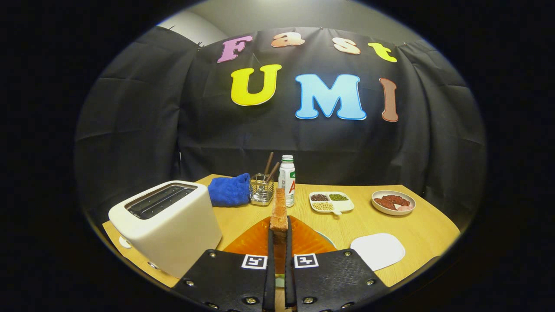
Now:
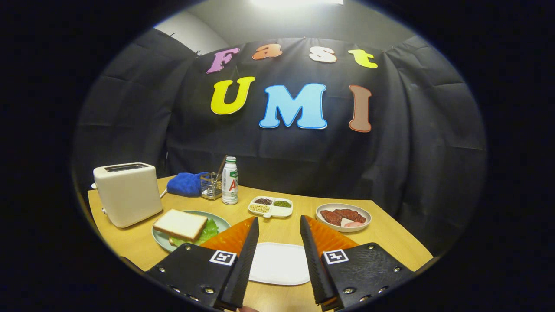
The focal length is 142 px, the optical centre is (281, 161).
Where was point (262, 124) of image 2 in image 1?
[298, 114]
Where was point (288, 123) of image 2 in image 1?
[327, 113]
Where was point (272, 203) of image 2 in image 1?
[328, 198]
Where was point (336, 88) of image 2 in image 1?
[367, 80]
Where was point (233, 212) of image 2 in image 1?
[298, 215]
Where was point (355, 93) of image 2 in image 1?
[384, 85]
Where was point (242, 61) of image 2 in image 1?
[259, 49]
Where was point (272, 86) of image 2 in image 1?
[303, 75]
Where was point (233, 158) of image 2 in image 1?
[290, 157]
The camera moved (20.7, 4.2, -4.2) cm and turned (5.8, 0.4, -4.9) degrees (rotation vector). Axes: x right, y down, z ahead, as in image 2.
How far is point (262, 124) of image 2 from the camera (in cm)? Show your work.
In image 1: (298, 114)
Lens distortion: too large to triangulate
Depth ≈ 73.6 cm
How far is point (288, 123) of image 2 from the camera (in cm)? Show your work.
In image 1: (327, 113)
Lens distortion: too large to triangulate
Depth ≈ 70.4 cm
